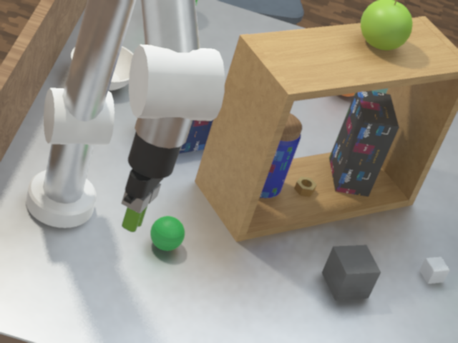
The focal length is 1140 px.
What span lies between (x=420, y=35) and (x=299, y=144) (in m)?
0.335

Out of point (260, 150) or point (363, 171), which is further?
point (363, 171)

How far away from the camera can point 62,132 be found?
169.1 centimetres

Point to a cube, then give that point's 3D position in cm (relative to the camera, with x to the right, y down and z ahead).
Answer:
[434,270], at (34.3, 16.5, 191.0)

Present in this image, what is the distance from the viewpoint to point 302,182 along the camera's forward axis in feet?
6.596

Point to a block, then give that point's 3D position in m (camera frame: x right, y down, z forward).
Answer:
(351, 272), at (0.193, 0.160, 1.808)

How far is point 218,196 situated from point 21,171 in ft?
1.081

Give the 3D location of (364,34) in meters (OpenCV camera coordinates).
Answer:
(0.218, -0.220, 1.836)

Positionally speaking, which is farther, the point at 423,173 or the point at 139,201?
the point at 423,173

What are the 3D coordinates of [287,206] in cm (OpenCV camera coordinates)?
(10.0, 6.1, 196.5)

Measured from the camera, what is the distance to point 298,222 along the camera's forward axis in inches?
76.41

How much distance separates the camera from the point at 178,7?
1.310 metres

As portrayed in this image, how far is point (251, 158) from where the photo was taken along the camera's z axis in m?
1.809

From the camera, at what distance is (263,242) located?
6.246ft

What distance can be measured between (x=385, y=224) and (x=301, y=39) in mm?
397

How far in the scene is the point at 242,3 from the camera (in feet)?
9.788

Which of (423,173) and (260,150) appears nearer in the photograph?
(260,150)

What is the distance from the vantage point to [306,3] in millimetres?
3991

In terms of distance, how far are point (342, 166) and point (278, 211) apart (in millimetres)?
151
